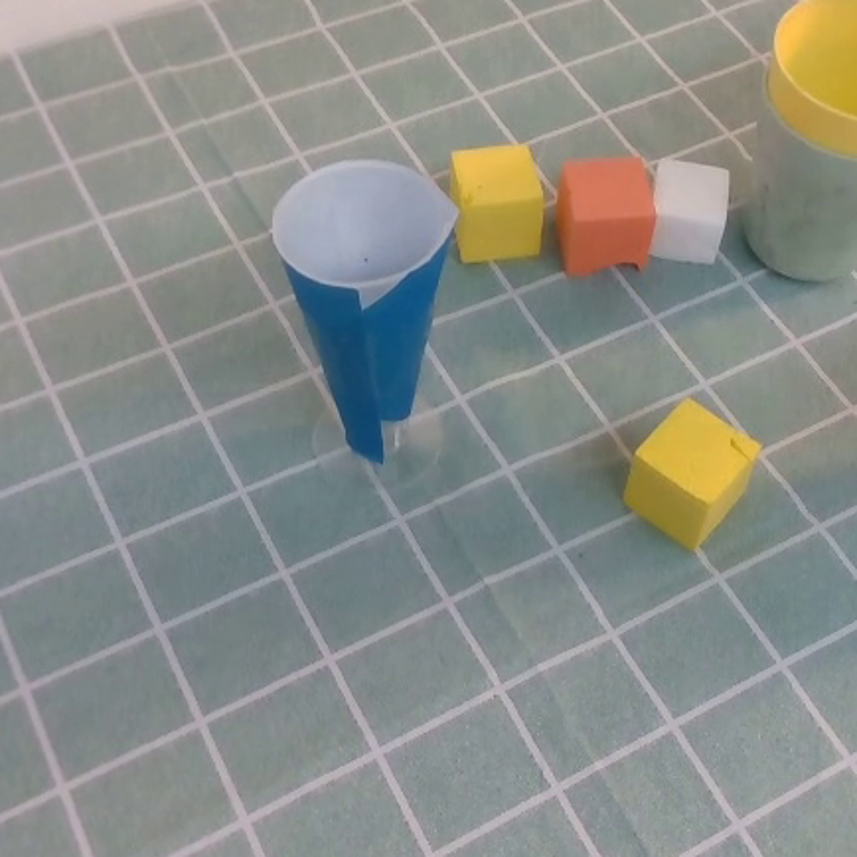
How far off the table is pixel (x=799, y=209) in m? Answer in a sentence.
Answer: It's 0.050 meters up.
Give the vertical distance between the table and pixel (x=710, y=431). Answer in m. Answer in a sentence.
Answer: It's 0.040 meters up.
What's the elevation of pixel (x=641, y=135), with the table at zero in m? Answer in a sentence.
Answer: It's 0.000 meters up.
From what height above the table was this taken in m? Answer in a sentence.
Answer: The camera is at 0.410 meters.
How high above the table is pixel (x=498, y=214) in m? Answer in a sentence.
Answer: Its height is 0.036 meters.
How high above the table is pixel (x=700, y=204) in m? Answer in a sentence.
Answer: It's 0.035 meters up.
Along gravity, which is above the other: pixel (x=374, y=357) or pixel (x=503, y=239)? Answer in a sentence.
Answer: Pixel (x=374, y=357) is higher.
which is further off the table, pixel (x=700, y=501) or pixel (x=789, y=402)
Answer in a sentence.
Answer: Pixel (x=700, y=501) is higher.
